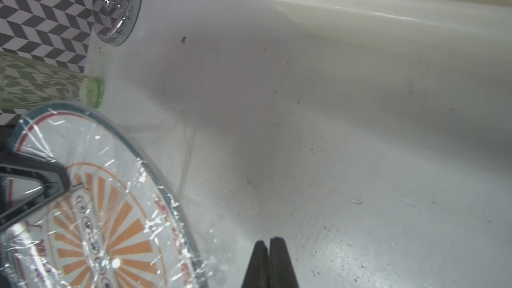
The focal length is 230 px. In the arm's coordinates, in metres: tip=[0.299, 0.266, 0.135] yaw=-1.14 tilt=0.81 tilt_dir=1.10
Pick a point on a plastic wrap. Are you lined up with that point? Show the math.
Plastic wrap: pixel (128, 176)
Going straight down, the gripper lands at: (332, 197)
Offset right in the image ~ -0.077 m
Offset up in the image ~ 0.023 m
Image right, in the arm's axes = (cos(yaw), sin(yaw)) = (cos(-1.14), sin(-1.14)) = (0.418, -0.909)
Image up, in the arm's axes = (-sin(yaw), cos(yaw)) = (0.909, 0.418)
Move = offset right * image right + offset up * image up = -0.077 * (0.418, -0.909) + 0.023 * (0.909, 0.418) = (-0.011, 0.080) m
New position = tip + move = (0.299, 0.266) + (-0.011, 0.080) = (0.288, 0.346) m
Length of the move = sqrt((-0.011)**2 + 0.080**2) = 0.081 m
Lined up (within 0.02 m)? 0.081 >= 0.02, so no
